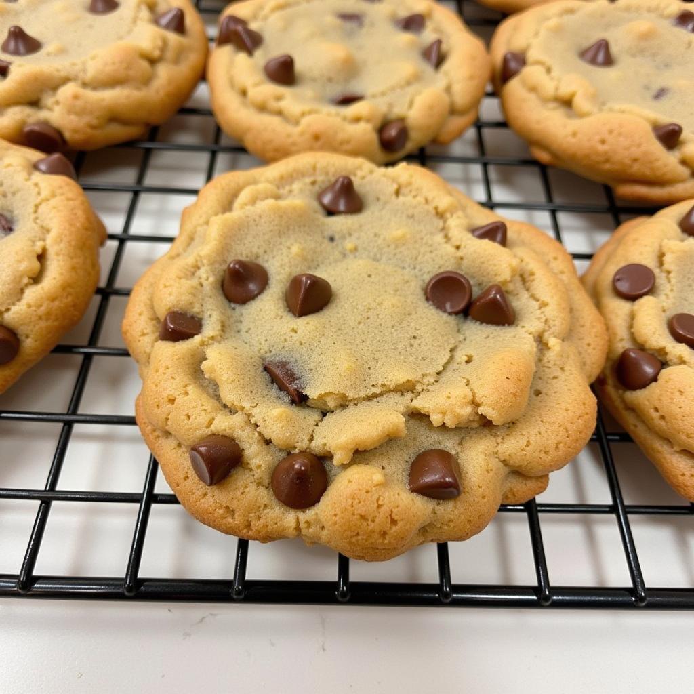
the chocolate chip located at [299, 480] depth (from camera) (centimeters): 16
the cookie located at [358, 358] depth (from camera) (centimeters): 17
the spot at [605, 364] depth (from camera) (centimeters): 18
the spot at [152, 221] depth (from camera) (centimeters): 22
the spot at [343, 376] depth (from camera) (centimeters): 16
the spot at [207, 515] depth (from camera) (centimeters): 16
